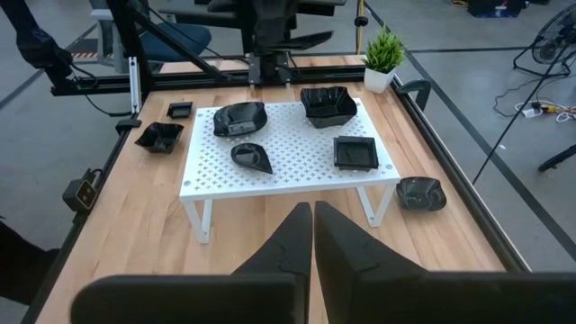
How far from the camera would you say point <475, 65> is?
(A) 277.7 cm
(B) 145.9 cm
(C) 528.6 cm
(A) 277.7 cm
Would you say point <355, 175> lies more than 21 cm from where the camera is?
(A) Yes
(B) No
(A) Yes
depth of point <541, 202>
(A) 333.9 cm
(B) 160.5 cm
(B) 160.5 cm
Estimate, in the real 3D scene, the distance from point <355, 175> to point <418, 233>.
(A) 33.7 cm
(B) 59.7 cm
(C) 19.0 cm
(C) 19.0 cm
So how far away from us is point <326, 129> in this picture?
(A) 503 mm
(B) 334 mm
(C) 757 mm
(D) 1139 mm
(A) 503 mm
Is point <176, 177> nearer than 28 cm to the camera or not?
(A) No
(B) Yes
(A) No
